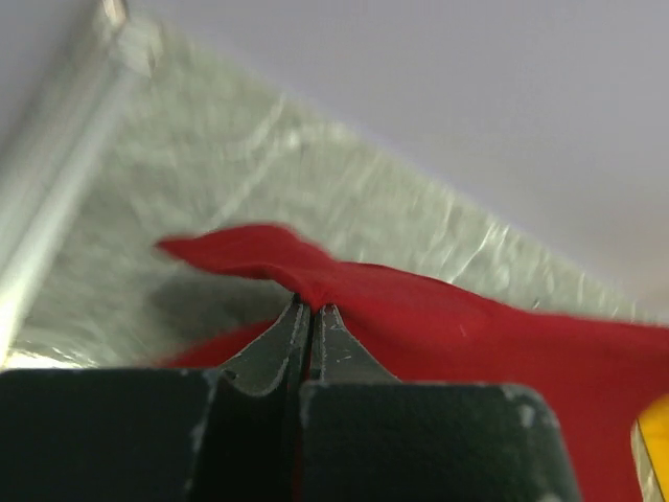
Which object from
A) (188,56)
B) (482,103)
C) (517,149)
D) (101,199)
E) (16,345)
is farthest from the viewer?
(517,149)

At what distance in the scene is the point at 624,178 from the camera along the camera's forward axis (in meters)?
0.438

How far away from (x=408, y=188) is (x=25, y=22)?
348 mm

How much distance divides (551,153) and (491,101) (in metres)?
0.098

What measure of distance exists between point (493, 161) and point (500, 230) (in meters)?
0.115

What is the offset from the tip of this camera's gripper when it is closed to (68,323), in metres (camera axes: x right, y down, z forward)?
(-0.156, 0.025, 0.099)

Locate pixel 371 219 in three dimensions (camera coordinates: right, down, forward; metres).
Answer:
(0.039, -0.035, 0.412)

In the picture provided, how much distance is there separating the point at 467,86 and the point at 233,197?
232 millimetres

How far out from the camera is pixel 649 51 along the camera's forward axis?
314 mm

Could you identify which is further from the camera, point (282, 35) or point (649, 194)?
point (649, 194)

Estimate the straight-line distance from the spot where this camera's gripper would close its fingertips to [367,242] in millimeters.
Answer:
255

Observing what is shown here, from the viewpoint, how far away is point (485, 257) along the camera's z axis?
19.48 inches

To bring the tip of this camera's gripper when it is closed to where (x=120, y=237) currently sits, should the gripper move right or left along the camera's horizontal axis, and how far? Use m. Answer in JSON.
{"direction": "left", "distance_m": 0.140}

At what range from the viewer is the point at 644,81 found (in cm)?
33.7

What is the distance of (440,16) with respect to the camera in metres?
0.317

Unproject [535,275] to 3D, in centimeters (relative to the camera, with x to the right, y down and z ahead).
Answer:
(27.0, 2.9, 54.3)

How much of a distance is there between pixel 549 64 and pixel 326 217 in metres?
0.228

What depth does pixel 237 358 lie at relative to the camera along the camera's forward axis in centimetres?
8.6

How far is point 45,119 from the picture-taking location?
0.952 ft

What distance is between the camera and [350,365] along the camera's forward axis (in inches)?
3.23

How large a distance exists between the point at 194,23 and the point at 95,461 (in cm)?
40.6

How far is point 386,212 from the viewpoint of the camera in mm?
425

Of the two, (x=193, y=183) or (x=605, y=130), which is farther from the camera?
(x=605, y=130)

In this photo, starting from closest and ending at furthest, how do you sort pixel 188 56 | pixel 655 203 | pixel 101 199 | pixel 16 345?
pixel 16 345 < pixel 101 199 < pixel 188 56 < pixel 655 203

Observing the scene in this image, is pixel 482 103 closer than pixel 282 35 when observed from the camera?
No

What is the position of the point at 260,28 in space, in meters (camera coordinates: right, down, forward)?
(-0.063, -0.195, 0.352)

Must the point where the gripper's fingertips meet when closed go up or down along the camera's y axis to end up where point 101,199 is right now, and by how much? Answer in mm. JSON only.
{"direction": "up", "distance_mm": 55}
